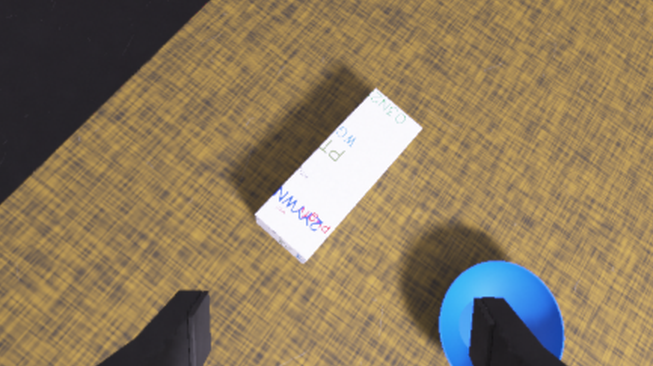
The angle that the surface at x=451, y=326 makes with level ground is 41°.
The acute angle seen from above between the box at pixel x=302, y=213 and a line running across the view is 49°.
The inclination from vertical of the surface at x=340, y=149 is 90°.
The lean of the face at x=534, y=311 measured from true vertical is 43°.
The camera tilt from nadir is 16°.
